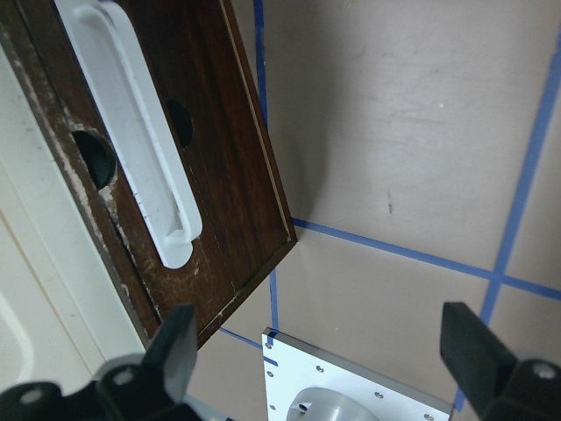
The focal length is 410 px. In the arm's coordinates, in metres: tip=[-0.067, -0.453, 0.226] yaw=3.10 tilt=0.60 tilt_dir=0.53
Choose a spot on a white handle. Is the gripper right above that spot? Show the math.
White handle: at (102, 35)
Spot straight below the gripper: (447, 132)
Offset right in the picture ~ -0.180 m
Offset up in the picture ~ 0.085 m
Picture right, in the arm's axes = (cos(yaw), sin(yaw)) = (cos(3.10), sin(3.10)) = (-0.999, 0.042)
Picture up, in the arm's axes = (-sin(yaw), cos(yaw)) = (-0.042, -0.999)
Move = offset right * picture right + offset up * picture up = -0.180 * (-0.999, 0.042) + 0.085 * (-0.042, -0.999) = (0.176, -0.092) m
New position = tip + move = (-0.067, -0.453) + (0.176, -0.092) = (0.109, -0.545) m
Length of the move = sqrt(0.176**2 + (-0.092)**2) = 0.199 m
Lined up (within 0.02 m)? 0.199 >= 0.02, so no
